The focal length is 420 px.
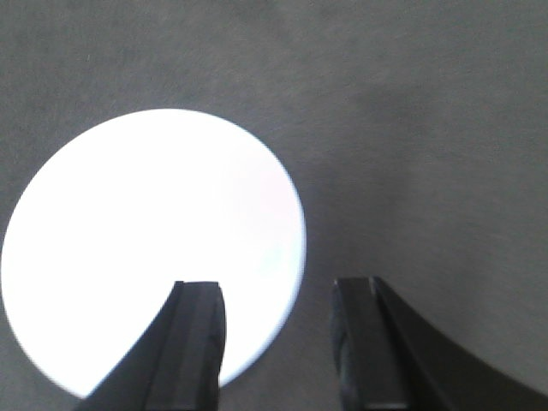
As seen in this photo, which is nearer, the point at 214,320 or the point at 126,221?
the point at 214,320

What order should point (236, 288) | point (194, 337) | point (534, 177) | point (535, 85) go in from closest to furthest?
1. point (194, 337)
2. point (236, 288)
3. point (534, 177)
4. point (535, 85)

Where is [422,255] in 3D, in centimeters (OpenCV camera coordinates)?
(10.1, 4.4, 28.8)

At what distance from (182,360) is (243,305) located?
0.19m

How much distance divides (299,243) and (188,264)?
74mm

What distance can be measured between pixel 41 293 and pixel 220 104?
183 mm

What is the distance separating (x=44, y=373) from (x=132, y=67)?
9.33 inches

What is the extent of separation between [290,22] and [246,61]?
0.06 meters

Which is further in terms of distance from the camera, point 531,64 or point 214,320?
point 531,64

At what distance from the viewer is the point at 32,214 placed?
289 millimetres

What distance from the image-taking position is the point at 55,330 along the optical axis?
0.26 m

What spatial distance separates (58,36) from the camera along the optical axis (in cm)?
37.1

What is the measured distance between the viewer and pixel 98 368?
249 mm

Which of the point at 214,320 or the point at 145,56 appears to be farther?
the point at 145,56

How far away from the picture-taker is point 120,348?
0.26 meters

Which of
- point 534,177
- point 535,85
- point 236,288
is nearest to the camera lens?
point 236,288

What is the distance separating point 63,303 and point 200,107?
6.74 inches

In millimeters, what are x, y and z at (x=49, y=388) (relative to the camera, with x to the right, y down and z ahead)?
(-137, 120, 259)

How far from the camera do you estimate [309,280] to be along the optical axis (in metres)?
0.28

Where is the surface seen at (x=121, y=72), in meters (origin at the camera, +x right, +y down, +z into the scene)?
(-0.127, -0.099, 0.354)

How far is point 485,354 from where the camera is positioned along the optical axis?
26.4 cm

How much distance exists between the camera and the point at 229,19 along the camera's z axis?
374mm

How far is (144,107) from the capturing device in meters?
0.34
